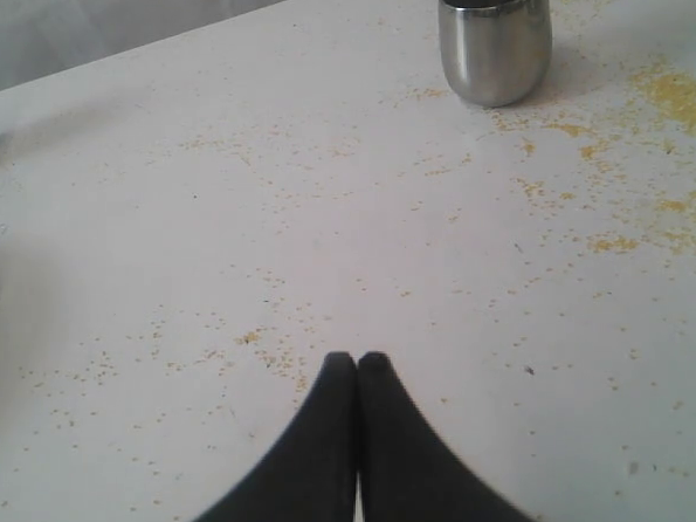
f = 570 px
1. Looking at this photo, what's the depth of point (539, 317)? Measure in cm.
27.4
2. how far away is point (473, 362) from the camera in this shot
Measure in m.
0.265
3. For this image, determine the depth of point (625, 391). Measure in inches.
9.4
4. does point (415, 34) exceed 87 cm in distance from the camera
No
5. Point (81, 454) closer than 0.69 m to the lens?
Yes
